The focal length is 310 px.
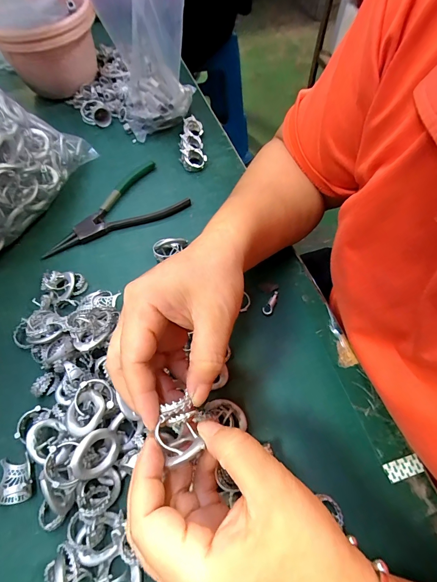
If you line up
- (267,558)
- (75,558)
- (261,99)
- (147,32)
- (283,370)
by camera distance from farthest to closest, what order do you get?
(261,99), (147,32), (283,370), (75,558), (267,558)

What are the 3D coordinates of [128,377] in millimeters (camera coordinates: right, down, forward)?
(-51, 49, 174)

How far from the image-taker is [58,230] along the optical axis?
354 millimetres

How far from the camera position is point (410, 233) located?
0.195 meters

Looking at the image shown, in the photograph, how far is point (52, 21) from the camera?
360mm

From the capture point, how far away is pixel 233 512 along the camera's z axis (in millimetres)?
146

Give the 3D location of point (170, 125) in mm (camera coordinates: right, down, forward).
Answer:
(-66, -225, 419)

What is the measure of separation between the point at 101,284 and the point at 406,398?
0.941 ft

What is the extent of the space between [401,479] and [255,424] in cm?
11.3

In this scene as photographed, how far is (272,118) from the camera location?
1.426 meters

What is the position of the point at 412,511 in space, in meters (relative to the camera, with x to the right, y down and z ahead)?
(0.140, 0.159, 0.222)

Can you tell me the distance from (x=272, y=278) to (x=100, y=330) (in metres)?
0.172

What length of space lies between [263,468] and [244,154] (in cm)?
135.8

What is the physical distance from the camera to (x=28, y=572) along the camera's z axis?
0.215 m

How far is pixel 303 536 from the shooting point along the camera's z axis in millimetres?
133

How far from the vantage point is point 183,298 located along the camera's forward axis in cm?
18.3

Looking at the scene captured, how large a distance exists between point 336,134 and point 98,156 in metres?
0.313

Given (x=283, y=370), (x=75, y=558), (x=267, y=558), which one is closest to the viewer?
(x=267, y=558)

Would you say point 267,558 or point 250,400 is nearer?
point 267,558

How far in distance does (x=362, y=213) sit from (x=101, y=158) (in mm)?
344

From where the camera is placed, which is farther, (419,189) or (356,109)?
(356,109)

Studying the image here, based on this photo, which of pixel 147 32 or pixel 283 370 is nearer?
pixel 283 370

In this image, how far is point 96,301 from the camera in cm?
28.7
